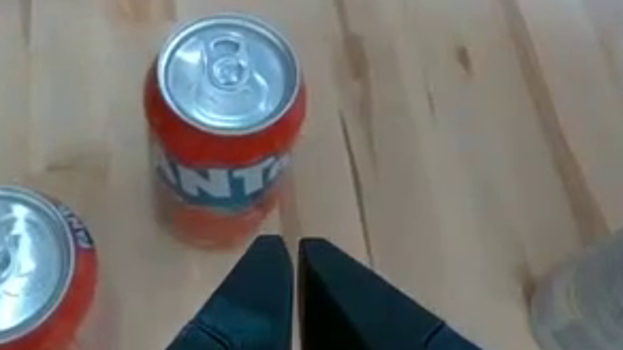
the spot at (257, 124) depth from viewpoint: 255 mm
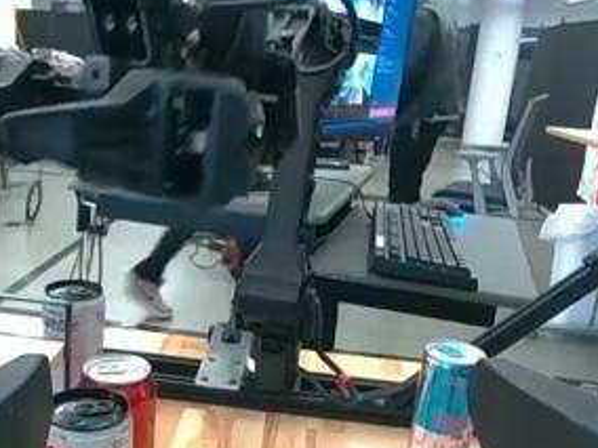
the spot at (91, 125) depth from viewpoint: 302 mm
